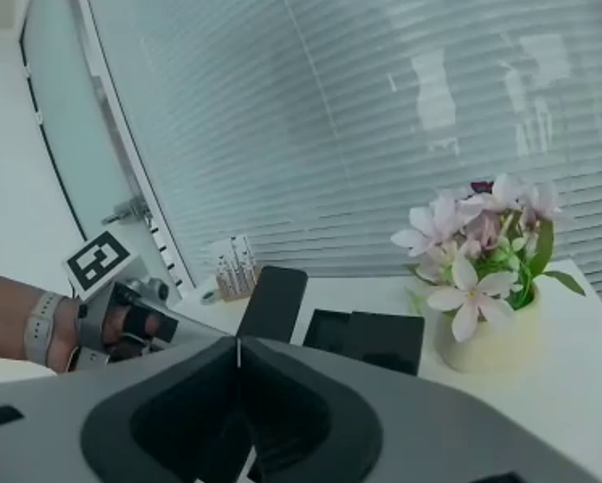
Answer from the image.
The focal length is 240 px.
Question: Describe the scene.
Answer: A white table stands by a glass panel with blinds behind it, holding pink and white flowers in a pale yellow pot and some flat black objects. At the left, a forearm with a light wrist strap reaches in, holding a device near a black-and-white square marker. Dark gripper parts fill the bottom of the view.

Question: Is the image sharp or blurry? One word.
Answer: Blurry

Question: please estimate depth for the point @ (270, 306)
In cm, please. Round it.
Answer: The distance from the camera to the point @ (270, 306) is 22cm.

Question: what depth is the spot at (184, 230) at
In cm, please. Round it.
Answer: The estimated depth of the spot at (184, 230) from the camera is 67cm.

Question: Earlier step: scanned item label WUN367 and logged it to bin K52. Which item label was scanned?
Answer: The scanned item label was WUN367.

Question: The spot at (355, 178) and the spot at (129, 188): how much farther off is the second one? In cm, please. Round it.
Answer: Compared with the spot at (355, 178), the spot at (129, 188) is farther from the lens by 18cm.

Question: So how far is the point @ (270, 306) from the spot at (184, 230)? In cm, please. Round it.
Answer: The Euclidean distance from the point @ (270, 306) to the spot at (184, 230) measures 57cm.

